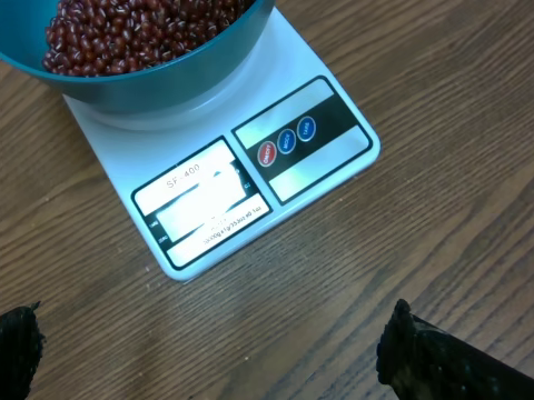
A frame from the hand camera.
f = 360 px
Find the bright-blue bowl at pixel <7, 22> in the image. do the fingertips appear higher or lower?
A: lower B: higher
A
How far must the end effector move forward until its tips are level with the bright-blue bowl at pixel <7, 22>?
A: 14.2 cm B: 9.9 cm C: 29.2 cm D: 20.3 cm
A
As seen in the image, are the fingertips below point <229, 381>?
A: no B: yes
A
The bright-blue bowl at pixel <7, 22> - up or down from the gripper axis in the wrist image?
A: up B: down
A
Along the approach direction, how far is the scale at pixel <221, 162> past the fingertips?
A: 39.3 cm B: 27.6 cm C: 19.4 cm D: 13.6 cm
D
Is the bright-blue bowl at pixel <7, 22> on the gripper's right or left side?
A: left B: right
A
